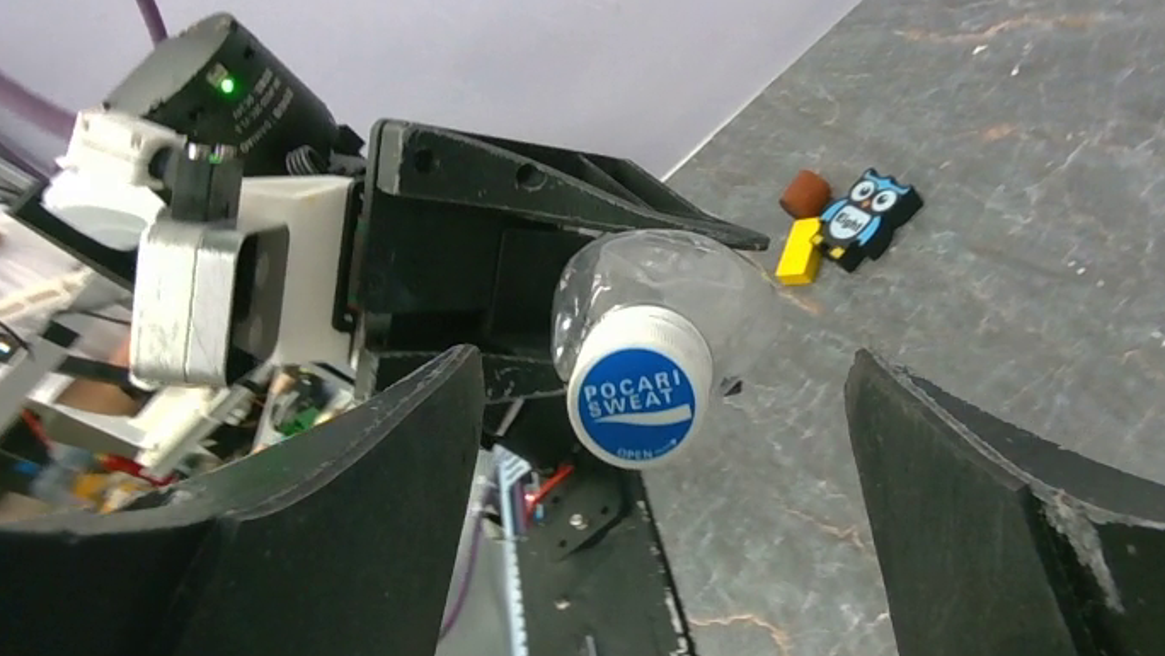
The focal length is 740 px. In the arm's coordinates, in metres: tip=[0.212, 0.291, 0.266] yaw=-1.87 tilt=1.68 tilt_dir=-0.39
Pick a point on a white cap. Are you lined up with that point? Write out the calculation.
White cap: pixel (637, 392)
Going straight down, the gripper lands at: (666, 358)
Offset right in the image ≈ -0.008 m
Offset up in the image ≈ -0.004 m
Image right, in the arm's axes = (cos(yaw), sin(yaw)) = (cos(-1.87), sin(-1.87)) = (-0.295, -0.956)
Image up, in the arm's axes = (-sin(yaw), cos(yaw)) = (0.956, -0.295)
Move = offset right × image right + offset up × image up = -0.008 × (-0.295, -0.956) + (-0.004) × (0.956, -0.295) = (-0.001, 0.009) m
New position = tip + move = (0.212, 0.291) + (-0.001, 0.009) = (0.211, 0.300) m
Distance to move = √((-0.001)² + 0.009²) = 0.009 m
Lined up (within 0.02 m)? 0.009 < 0.02, so yes
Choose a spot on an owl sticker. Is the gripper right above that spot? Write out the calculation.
Owl sticker: pixel (879, 205)
Going straight down, the gripper lands at: (666, 358)
Offset right in the image ≈ 0.002 m
Offset up in the image ≈ 0.293 m
Image right, in the arm's axes = (cos(yaw), sin(yaw)) = (cos(-1.87), sin(-1.87)) = (-0.295, -0.956)
Image up, in the arm's axes = (-sin(yaw), cos(yaw)) = (0.956, -0.295)
Move = offset right × image right + offset up × image up = 0.002 × (-0.295, -0.956) + 0.293 × (0.956, -0.295) = (0.280, -0.088) m
New position = tip + move = (0.212, 0.291) + (0.280, -0.088) = (0.492, 0.203) m
Distance to move = √(0.280² + (-0.088)²) = 0.294 m
Lined up (within 0.02 m)? 0.294 ≥ 0.02, so no
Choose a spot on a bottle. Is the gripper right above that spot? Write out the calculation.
Bottle: pixel (663, 310)
Going straight down, the gripper lands at: (666, 358)
Offset right in the image ≈ -0.005 m
Offset up in the image ≈ 0.019 m
Image right, in the arm's axes = (cos(yaw), sin(yaw)) = (cos(-1.87), sin(-1.87)) = (-0.295, -0.956)
Image up, in the arm's axes = (-sin(yaw), cos(yaw)) = (0.956, -0.295)
Move = offset right × image right + offset up × image up = -0.005 × (-0.295, -0.956) + 0.019 × (0.956, -0.295) = (0.020, -0.001) m
New position = tip + move = (0.212, 0.291) + (0.020, -0.001) = (0.232, 0.290) m
Distance to move = √(0.020² + (-0.001)²) = 0.02002 m
Lined up (within 0.02 m)? 0.02002 ≥ 0.02, so no
